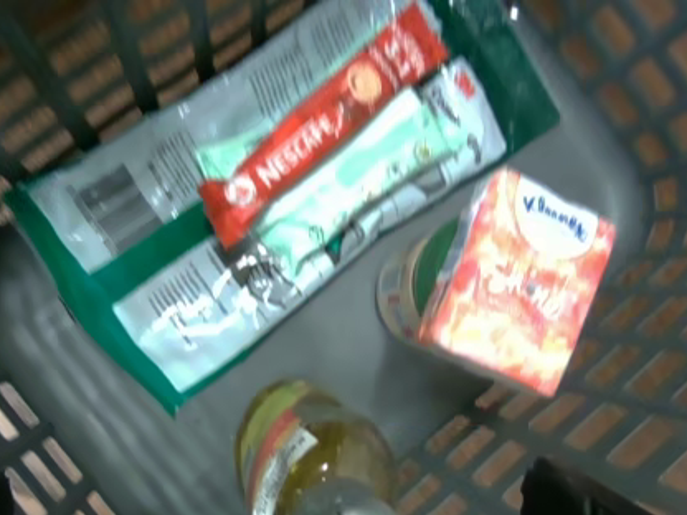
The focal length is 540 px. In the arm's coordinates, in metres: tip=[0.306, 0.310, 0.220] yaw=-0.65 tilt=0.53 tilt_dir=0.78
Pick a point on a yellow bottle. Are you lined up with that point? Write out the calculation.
Yellow bottle: pixel (314, 461)
Spot straight below the gripper: (237, 386)
Offset right in the image ≈ 0.021 m
Offset up in the image ≈ -0.011 m
Image right, in the arm's axes = (cos(yaw), sin(yaw)) = (cos(-0.65), sin(-0.65)) = (0.796, -0.605)
Image up, in the arm's axes = (-sin(yaw), cos(yaw)) = (0.605, 0.796)
Move = offset right × image right + offset up × image up = 0.021 × (0.796, -0.605) + (-0.011) × (0.605, 0.796) = (0.010, -0.021) m
New position = tip + move = (0.306, 0.310) + (0.010, -0.021) = (0.316, 0.289) m
Distance to move = √(0.010² + (-0.021)²) = 0.023 m
Lined up (within 0.02 m)? 0.023 ≥ 0.02, so no
